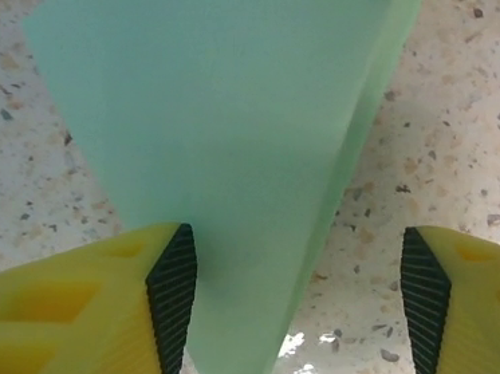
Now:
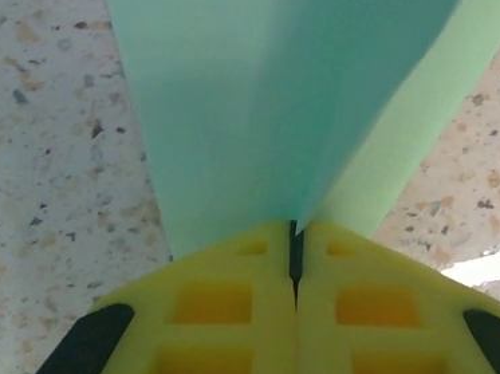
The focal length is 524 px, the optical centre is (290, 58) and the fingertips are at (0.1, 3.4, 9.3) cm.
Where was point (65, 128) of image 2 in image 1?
[43, 138]
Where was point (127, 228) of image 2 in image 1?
[97, 219]
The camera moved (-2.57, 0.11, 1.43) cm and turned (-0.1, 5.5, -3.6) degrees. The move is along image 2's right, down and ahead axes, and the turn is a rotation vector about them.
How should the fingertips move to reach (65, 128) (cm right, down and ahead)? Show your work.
Match in image 1: (43, 138)
Lens distortion: small
Corrected for the turn = (43, 138) rotated by (0.1, -5.5, 3.6) degrees = (-26, 123)
Disparity in x = -26 − 65 = -91 px
Pixels from centre = -26 − 290 = -316 px
Depth = (focal length × move right − pixels from centre × move ahead) / disparity = (524 × (-2.57) − (-316) × 1.43) / (-91) = (-1346.68 − (-451.88)) / (-91) = -894.8 / (-91) = 9.8 cm
Right of the camera = (x − centre x) × depth / focal length = (65 − 290) × 9.8 / 524 = -4.2 cm
Down from the camera = (y − centre y) × depth / focal length = (128 − 58) × 9.8 / 524 = 1.3 cm
From the fingertips = (right, down, depth) − fingertips = (-4.2, 1.3, 9.8) − (0.1, 3.4, 9.3) = (-4.3, -2.1, 0.5) cm
Between the fingers? maybe
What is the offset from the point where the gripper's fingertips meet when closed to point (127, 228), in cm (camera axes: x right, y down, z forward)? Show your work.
Match in image 1: (97, 219)
Lens distortion: small
Corrected for the turn = (97, 219) rotated by (0.1, -5.5, 3.6) degrees = (27, 210)
Disparity in x = 27 − 127 = -100 px
Pixels from centre = 27 − 290 = -263 px
Depth = (focal length × move right − pixels from centre × move ahead) / disparity = (524 × (-2.57) − (-263) × 1.43) / (-100) = (-1346.68 − (-376.09)) / (-100) = -970.59 / (-100) = 9.7 cm
Right of the camera = (x − centre x) × depth / focal length = (127 − 290) × 9.7 / 524 = -3.0 cm
Down from the camera = (y − centre y) × depth / focal length = (228 − 58) × 9.7 / 524 = 3.1 cm
From the fingertips = (right, down, depth) − fingertips = (-3.0, 3.1, 9.7) − (0.1, 3.4, 9.3) = (-3.1, -0.3, 0.4) cm
Between the fingers? maybe
